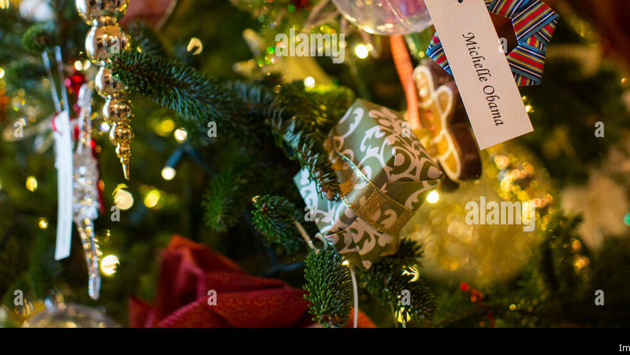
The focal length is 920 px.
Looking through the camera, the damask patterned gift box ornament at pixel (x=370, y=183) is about 45.5 centimeters away.
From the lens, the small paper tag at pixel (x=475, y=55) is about 45.1 centimeters away.
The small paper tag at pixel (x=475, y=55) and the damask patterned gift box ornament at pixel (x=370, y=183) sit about 8.1 centimeters from each other.
